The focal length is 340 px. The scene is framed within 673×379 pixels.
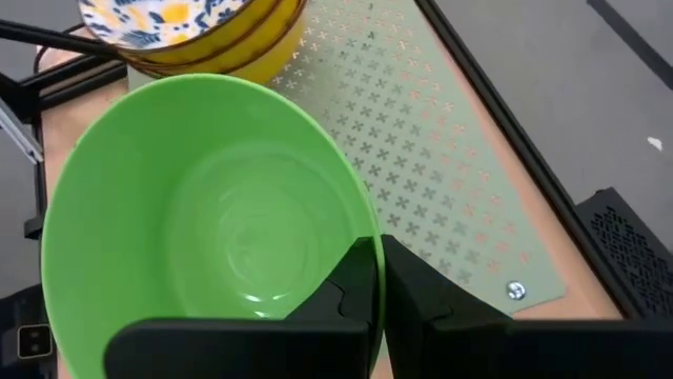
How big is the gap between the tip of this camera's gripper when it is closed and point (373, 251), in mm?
17

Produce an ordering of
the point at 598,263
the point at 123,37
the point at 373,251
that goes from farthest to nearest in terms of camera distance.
the point at 598,263 → the point at 123,37 → the point at 373,251

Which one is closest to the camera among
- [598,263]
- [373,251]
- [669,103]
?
[373,251]

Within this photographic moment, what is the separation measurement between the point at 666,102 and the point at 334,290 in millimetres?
1862

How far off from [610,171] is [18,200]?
5.730 feet

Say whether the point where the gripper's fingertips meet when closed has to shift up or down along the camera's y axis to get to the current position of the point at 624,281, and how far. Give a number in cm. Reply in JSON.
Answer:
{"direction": "down", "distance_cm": 9.3}

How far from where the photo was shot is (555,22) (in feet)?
5.029

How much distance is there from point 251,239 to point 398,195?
0.676 ft

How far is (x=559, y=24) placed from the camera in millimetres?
1526

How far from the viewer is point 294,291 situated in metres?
0.152

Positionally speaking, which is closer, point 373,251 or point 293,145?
point 373,251

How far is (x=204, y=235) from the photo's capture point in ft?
0.521

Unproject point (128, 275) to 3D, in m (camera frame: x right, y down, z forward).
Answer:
(-0.091, 0.037, 0.145)

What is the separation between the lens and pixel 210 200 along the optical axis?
6.21 inches

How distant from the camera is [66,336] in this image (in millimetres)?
117

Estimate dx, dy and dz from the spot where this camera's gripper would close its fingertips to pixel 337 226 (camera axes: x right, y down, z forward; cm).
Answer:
(-1.1, -0.3, 3.5)

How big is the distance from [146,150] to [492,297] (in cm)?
29.4

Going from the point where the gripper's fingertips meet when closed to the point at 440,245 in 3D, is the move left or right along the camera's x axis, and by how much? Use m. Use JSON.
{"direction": "right", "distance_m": 0.084}

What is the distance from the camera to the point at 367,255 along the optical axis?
0.293 ft

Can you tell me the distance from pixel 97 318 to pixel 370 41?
15.46 inches

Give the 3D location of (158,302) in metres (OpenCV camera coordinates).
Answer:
(-0.080, 0.050, 0.150)

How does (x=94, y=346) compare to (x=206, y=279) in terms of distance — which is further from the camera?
(x=206, y=279)

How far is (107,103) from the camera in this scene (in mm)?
631

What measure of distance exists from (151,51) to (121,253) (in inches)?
3.84

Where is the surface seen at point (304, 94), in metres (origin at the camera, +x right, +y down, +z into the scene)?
(-0.041, -0.113, 0.400)

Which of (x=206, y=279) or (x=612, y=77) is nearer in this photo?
(x=206, y=279)

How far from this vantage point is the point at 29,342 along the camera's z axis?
18.08 inches
